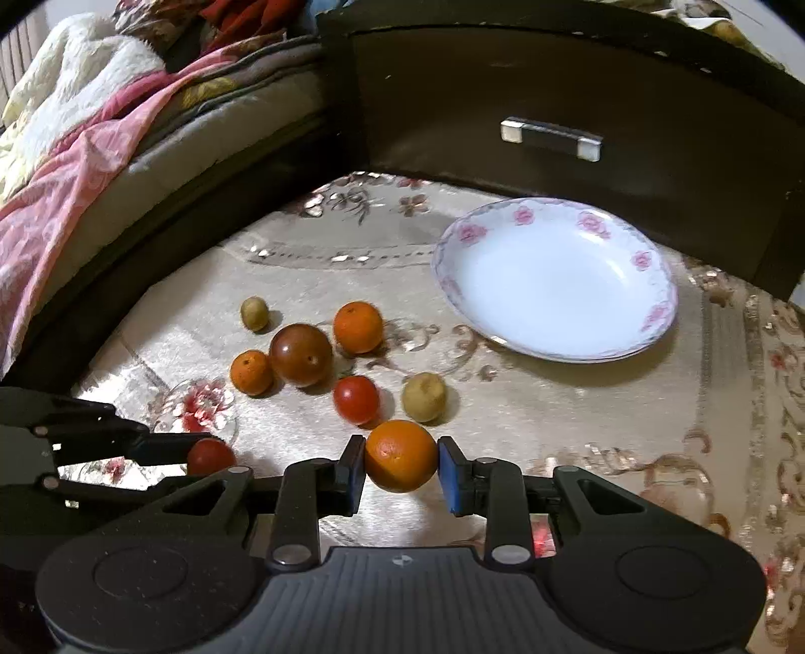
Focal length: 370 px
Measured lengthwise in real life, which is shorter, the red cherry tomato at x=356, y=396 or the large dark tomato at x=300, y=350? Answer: red cherry tomato
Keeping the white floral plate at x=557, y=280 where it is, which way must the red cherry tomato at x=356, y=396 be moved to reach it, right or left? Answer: right
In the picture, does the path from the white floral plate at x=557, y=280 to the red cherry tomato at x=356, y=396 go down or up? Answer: down
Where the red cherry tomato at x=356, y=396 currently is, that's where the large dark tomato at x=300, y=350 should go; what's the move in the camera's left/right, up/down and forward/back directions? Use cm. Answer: right: 3.6, then down: 2.6, then back: 1.2
